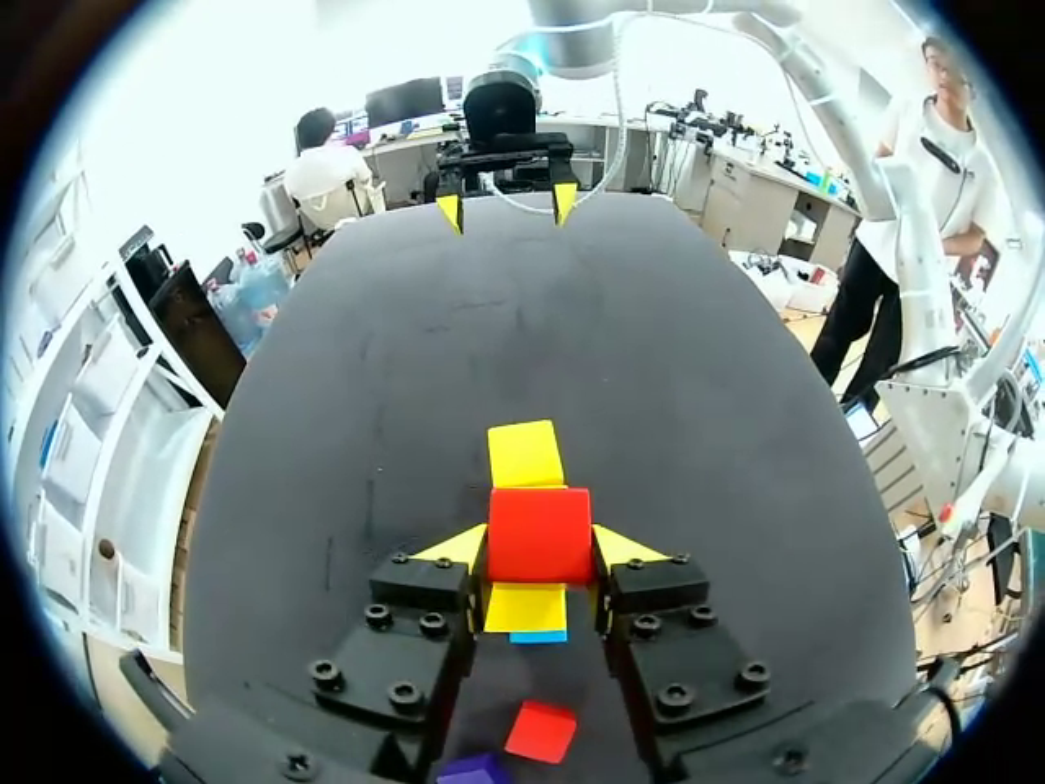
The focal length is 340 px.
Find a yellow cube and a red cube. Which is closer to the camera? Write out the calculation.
Yellow cube: pixel (524, 449), depth ~ 15.3 cm
Red cube: pixel (539, 534), depth ~ 9.4 cm
Compare the depths: 9.4 < 15.3
Closer: red cube
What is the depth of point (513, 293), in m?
0.374
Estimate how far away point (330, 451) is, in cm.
24.8
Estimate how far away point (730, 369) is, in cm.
30.3
